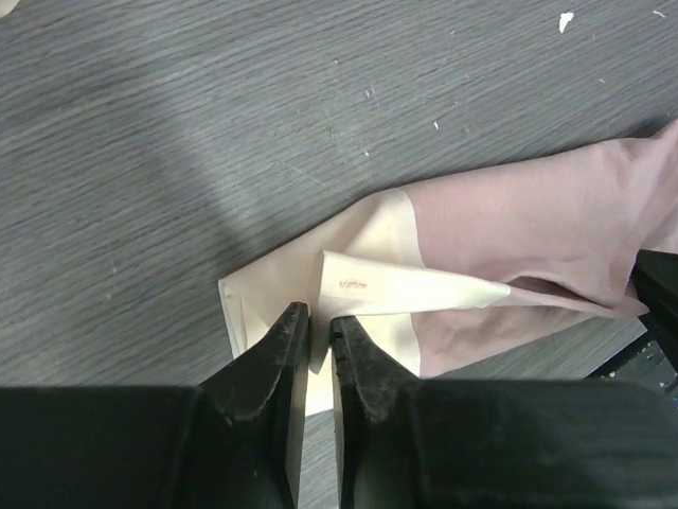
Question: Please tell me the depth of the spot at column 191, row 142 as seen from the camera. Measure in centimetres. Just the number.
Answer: 15.3

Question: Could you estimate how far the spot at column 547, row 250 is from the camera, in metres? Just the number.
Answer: 0.217

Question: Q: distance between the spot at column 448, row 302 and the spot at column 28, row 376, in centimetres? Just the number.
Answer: 14.3

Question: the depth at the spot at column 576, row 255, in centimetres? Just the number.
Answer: 22.3

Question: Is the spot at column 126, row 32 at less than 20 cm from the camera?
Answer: yes

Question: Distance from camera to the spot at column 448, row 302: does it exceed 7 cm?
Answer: yes

